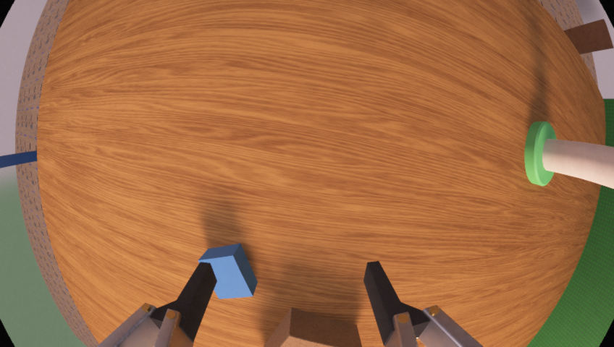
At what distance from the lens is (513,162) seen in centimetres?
17.3

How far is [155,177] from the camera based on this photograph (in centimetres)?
17.7

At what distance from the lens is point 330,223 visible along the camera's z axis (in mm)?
183

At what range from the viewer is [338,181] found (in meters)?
0.177

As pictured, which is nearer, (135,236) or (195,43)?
(195,43)

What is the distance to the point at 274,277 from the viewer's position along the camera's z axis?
19.3 centimetres

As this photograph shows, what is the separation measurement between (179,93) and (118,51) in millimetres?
133

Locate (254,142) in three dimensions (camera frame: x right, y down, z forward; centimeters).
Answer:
(-4.4, -2.6, 17.2)

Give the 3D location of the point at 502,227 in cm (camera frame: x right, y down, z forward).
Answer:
(25.7, 7.1, 18.6)

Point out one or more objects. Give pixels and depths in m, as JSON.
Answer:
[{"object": "block", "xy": [231, 271], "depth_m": 0.166}]

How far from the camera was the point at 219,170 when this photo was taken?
6.93 inches

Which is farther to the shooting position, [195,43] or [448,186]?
[448,186]

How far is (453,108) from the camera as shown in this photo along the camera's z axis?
16.5 centimetres

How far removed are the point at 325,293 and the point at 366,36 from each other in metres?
0.254

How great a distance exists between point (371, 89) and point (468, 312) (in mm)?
353

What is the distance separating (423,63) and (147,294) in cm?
43.7

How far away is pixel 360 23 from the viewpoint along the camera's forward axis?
154 millimetres
